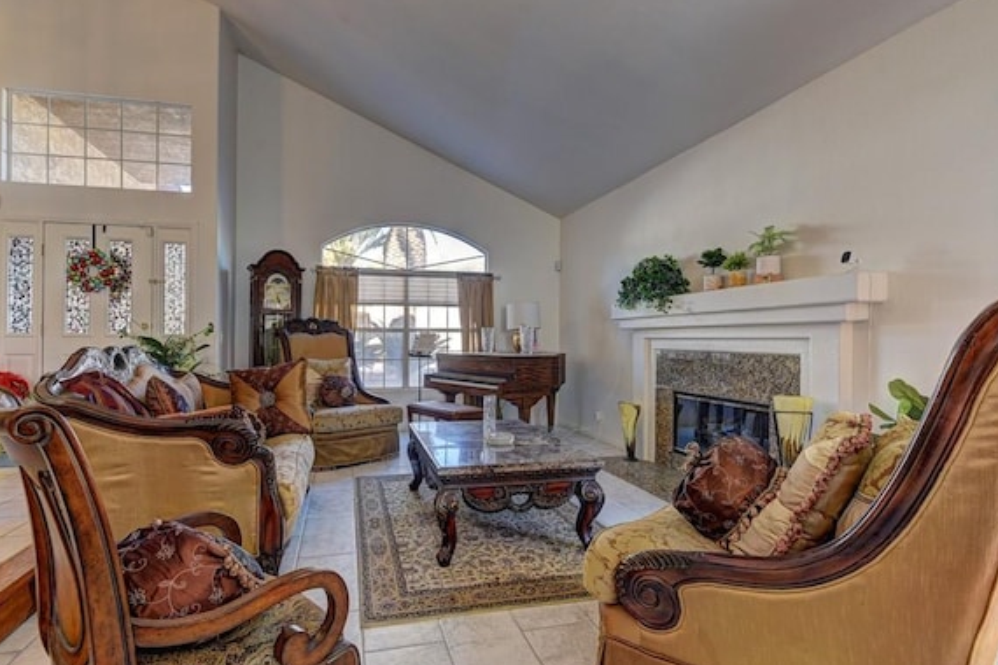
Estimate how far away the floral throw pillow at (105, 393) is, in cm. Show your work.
Edge pixels: (60, 384), (150, 412)
Real size ≈ 40.8 cm
Size in the image = √((150 - 60)² + (412 - 384)²) = 94 px
Focal length ≈ 500 px
Depth = focal length × real size / size in the image = 500 × 40.8 / 94 = 217.0 cm
